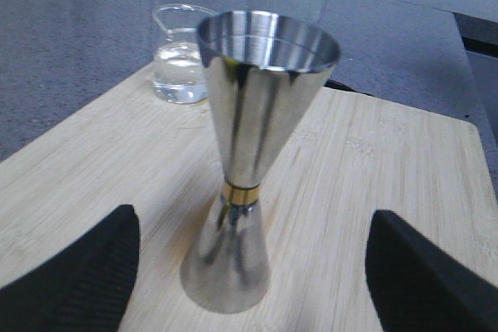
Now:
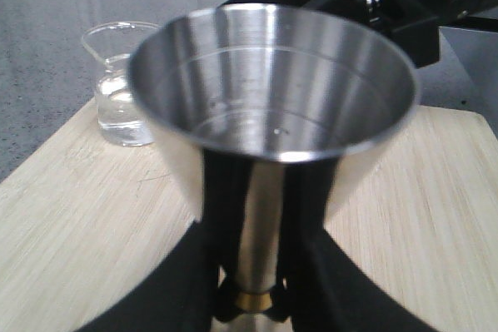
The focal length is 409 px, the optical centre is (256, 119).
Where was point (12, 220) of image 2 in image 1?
[83, 138]
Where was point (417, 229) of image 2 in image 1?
[389, 196]
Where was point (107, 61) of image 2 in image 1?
[169, 31]
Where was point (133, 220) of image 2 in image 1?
[169, 152]
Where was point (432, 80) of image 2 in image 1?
[445, 94]
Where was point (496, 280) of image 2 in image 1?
[442, 241]
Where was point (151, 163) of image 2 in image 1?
[189, 117]
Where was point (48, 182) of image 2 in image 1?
[110, 117]
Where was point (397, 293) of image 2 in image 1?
[359, 234]
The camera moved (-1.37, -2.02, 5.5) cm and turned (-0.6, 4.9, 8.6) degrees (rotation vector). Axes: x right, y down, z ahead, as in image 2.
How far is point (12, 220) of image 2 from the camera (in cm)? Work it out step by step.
In image 1: (83, 138)
Lens distortion: small
Without the rotation = (83, 138) rotated by (0.6, -4.9, -8.6) degrees = (45, 164)
Shift in y = 164 - 220 = -56 px
Pixels from centre = 164 - 119 = 45 px
Depth = (focal length * move down - pixels from centre * move ahead) / shift = (409 * (-2.02) - 45 * 5.5) / (-56) = (-826.18 - 247.5) / (-56) = -1073.68 / (-56) = 19.2 cm
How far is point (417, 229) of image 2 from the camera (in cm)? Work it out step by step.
In image 1: (389, 196)
Lens distortion: small
Without the rotation = (389, 196) rotated by (0.6, -4.9, -8.6) degrees = (361, 172)
Shift in y = 172 - 229 = -57 px
Pixels from centre = 172 - 119 = 53 px
Depth = (focal length * move down - pixels from centre * move ahead) / shift = (409 * (-2.02) - 53 * 5.5) / (-57) = (-826.18 - 291.5) / (-57) = -1117.68 / (-57) = 19.6 cm
